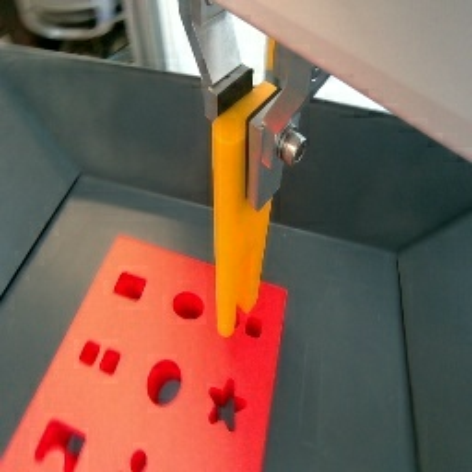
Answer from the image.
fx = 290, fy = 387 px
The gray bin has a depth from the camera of 42.5 cm.
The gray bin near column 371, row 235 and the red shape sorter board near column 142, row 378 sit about 34.5 cm from each other.
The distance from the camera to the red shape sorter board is 29.4 cm.
